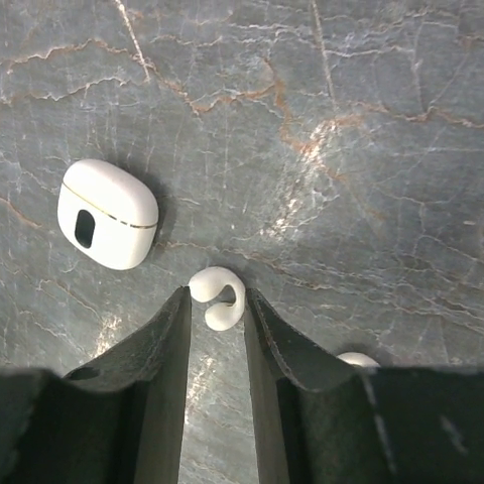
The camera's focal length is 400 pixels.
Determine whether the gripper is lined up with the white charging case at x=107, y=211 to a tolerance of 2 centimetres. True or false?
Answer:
False.
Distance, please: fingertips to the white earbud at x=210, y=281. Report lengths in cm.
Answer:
2.1 centimetres.
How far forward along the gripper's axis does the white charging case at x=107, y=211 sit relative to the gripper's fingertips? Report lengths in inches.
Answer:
1.6 inches.
